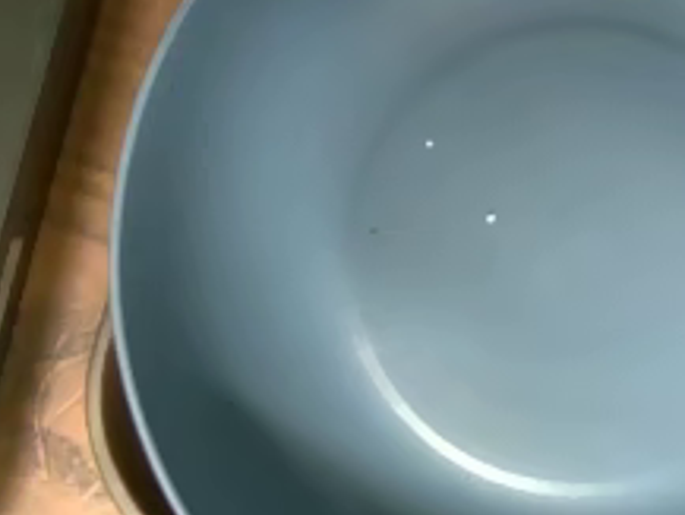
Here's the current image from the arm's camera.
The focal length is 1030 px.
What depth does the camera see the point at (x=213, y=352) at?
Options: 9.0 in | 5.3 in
9.0 in
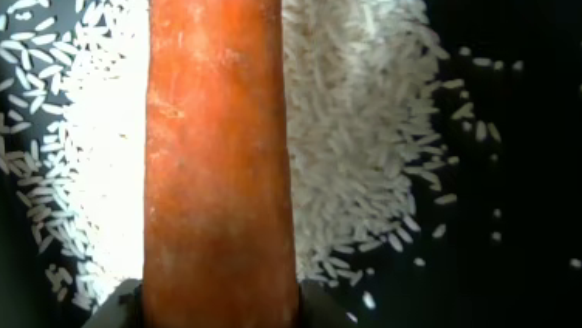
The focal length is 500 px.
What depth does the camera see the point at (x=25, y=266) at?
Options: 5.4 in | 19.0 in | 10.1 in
5.4 in
